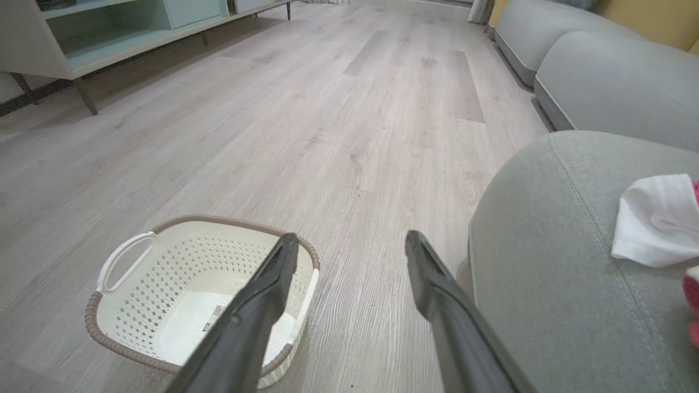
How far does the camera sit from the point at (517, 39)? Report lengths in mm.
1716mm

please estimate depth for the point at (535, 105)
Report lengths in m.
1.412m

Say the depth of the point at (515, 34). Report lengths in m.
1.785m

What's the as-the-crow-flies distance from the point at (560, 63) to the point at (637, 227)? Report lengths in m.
1.344m

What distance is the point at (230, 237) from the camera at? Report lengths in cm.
50.9cm

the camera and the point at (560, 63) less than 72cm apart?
no

